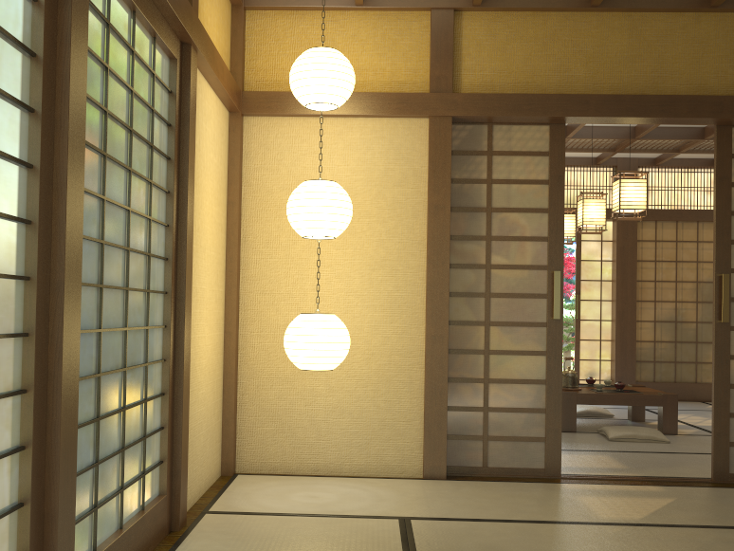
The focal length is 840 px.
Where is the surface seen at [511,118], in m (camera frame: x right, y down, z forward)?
(0.89, -0.97, 5.25)

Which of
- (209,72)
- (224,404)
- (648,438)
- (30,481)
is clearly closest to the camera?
(30,481)

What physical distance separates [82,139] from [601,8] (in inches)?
149

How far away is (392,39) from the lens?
5296mm

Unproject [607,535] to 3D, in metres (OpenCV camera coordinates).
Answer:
(1.10, 1.19, 3.87)

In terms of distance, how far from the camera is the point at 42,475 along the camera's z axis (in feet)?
7.42

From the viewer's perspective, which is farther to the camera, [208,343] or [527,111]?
[527,111]

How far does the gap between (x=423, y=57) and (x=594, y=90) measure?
3.52 ft

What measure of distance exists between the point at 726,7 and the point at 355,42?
7.44 ft

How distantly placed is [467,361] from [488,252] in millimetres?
702

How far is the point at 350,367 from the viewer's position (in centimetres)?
520

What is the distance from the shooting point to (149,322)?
3.47 metres

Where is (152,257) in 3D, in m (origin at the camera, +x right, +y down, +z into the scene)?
(-0.90, -0.08, 3.50)

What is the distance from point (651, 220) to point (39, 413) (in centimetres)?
947

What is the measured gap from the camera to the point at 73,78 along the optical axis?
2.36 m

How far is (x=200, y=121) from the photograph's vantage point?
4341mm

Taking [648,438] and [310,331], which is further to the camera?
[648,438]

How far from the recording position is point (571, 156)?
10.5m

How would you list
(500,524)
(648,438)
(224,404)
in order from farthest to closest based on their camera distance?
(648,438) → (224,404) → (500,524)

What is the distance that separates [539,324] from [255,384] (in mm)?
1820

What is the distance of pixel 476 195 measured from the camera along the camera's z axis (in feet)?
17.6

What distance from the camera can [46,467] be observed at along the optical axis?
2282 mm

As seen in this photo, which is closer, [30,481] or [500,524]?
[30,481]
